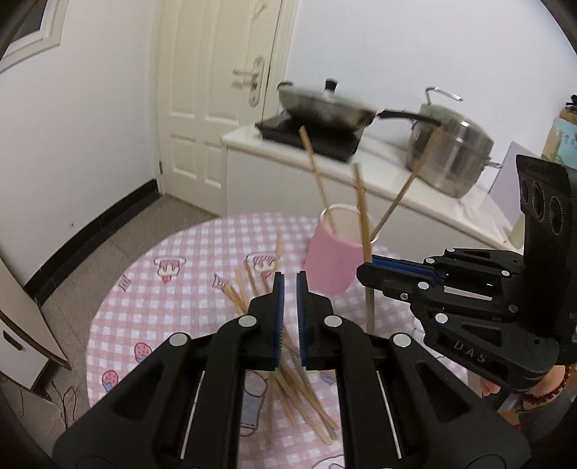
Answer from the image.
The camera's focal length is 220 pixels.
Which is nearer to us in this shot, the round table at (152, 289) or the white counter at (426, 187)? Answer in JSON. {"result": "round table"}
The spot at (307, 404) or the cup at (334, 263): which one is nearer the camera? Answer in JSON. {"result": "spot at (307, 404)"}
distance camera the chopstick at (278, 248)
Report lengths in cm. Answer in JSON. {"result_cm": 37.6}
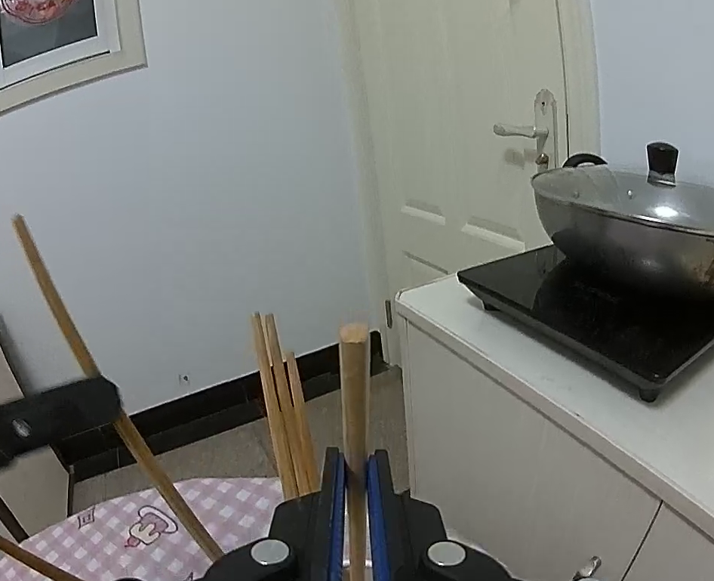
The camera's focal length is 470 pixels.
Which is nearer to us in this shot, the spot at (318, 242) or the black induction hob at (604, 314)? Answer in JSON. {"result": "black induction hob at (604, 314)"}
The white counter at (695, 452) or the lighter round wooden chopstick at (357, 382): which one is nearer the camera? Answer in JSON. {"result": "lighter round wooden chopstick"}
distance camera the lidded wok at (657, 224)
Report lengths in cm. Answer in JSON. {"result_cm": 34.3}
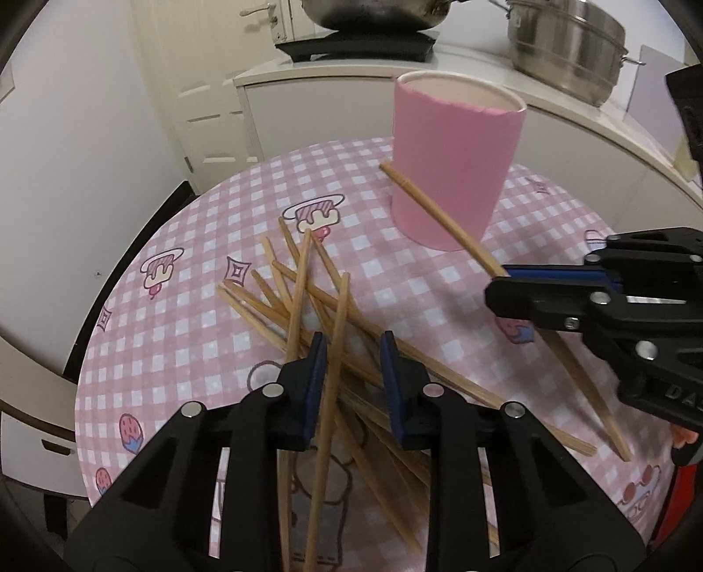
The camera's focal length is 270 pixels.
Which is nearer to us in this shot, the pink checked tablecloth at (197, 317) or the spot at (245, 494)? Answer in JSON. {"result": "spot at (245, 494)"}
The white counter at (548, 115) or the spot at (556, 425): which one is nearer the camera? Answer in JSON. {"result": "spot at (556, 425)"}
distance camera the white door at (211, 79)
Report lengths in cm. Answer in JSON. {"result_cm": 83.0}
